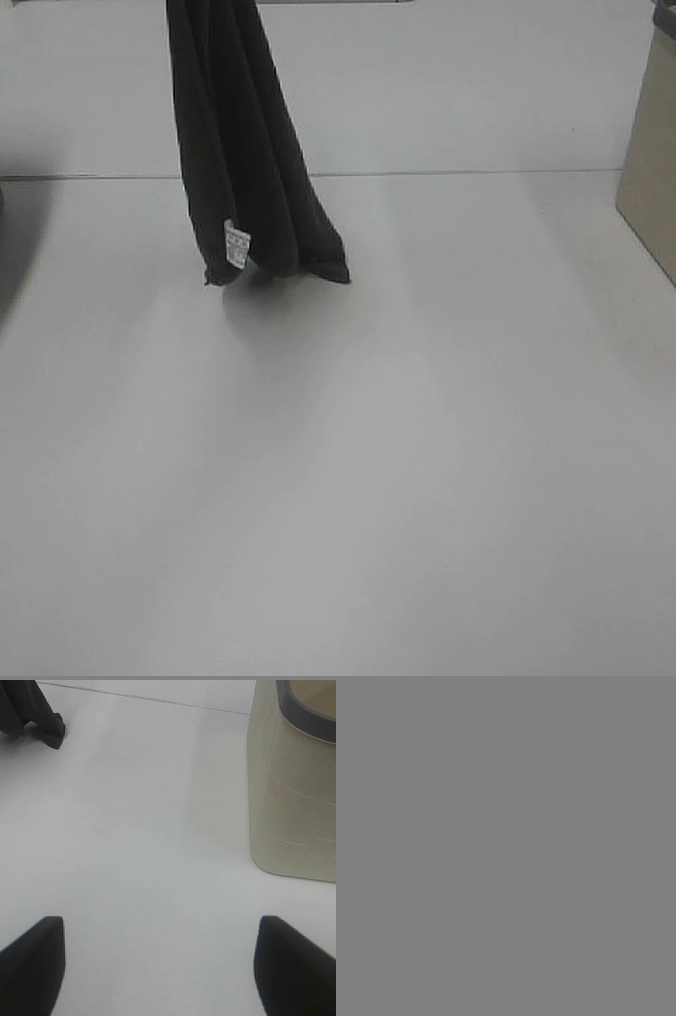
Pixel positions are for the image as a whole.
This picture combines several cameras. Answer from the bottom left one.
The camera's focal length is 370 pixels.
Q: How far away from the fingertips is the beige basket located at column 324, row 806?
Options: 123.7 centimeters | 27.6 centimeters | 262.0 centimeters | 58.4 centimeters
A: 27.6 centimeters
